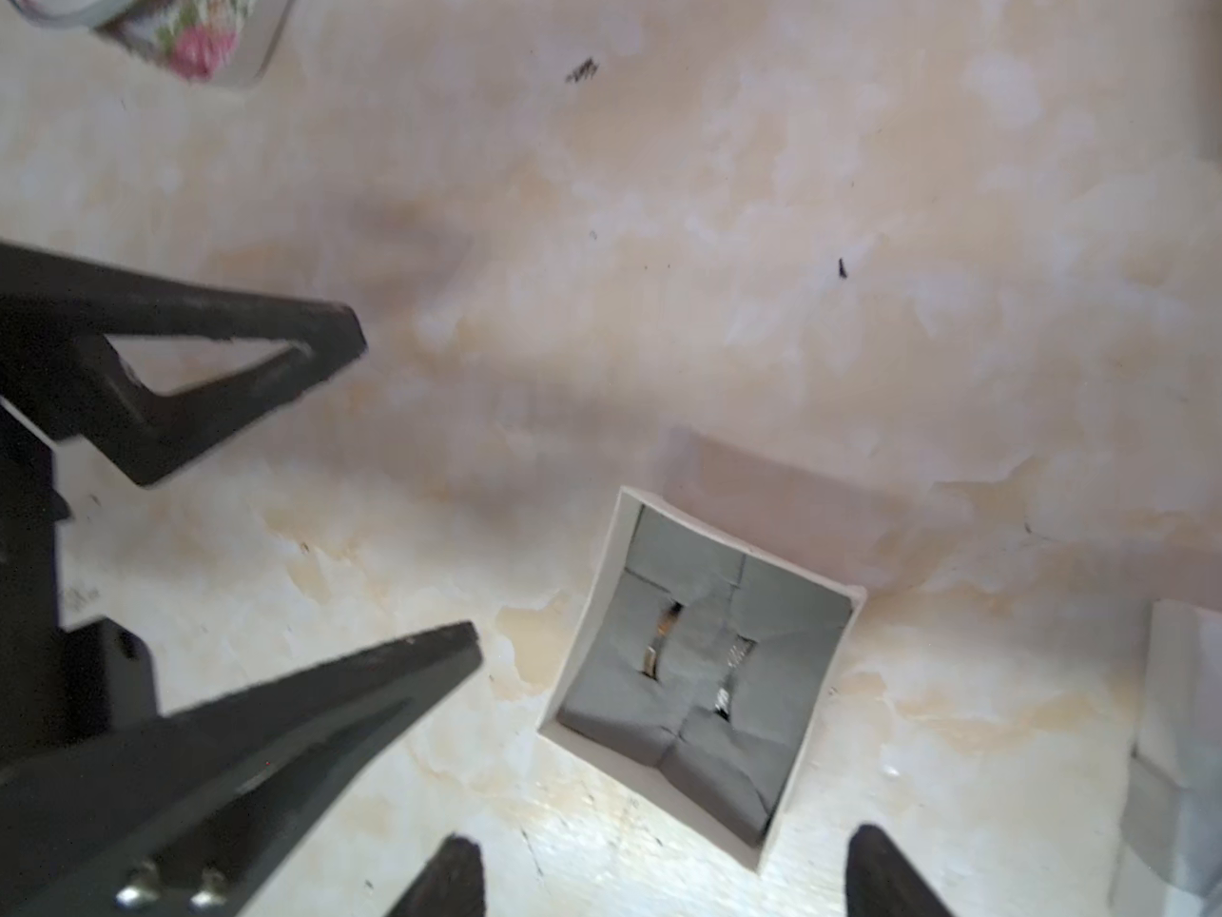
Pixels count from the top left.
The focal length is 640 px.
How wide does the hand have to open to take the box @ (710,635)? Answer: 8.0 centimeters, roughly.
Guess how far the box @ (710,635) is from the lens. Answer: The depth is 20.3 centimeters.
